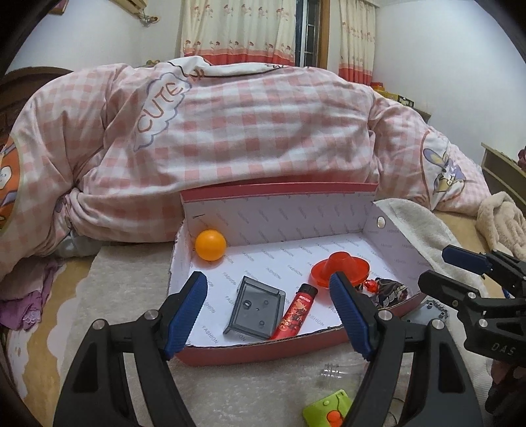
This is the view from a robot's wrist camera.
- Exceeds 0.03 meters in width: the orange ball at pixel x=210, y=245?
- yes
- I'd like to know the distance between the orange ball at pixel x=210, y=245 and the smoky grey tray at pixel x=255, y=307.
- ~0.092 meters
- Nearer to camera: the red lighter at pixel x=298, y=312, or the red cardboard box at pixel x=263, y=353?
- the red cardboard box
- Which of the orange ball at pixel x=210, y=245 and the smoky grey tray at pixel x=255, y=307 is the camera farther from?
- the orange ball
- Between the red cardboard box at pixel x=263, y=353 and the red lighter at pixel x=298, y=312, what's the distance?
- ~0.058 meters
